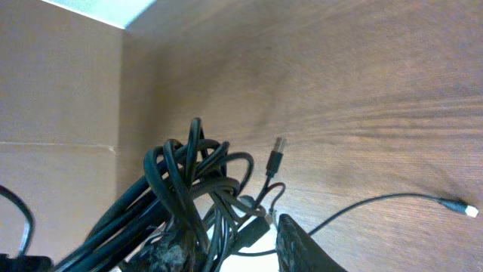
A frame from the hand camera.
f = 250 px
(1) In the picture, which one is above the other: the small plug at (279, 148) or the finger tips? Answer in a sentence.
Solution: In the picture, the small plug at (279, 148) is above the finger tips.
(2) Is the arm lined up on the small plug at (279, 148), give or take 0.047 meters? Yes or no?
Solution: No
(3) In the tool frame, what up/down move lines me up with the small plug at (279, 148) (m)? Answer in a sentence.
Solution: Move the gripper 0.099 meters down.
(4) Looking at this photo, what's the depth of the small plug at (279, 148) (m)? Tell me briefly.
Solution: Approximately 0.368 meters.
